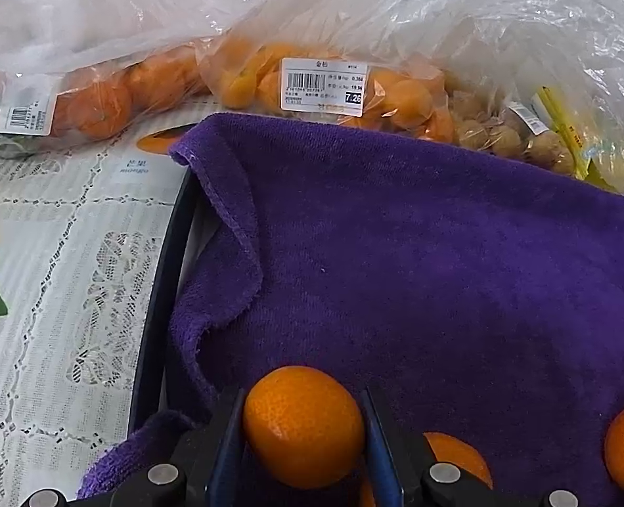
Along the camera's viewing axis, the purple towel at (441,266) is 0.191 meters out.
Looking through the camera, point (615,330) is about 0.184 meters away.
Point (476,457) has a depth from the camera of 0.103 meters.
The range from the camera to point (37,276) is 0.154 meters.
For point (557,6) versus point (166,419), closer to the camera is point (166,419).
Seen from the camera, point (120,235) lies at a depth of 0.176 meters.
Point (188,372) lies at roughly 0.114 meters from the camera.
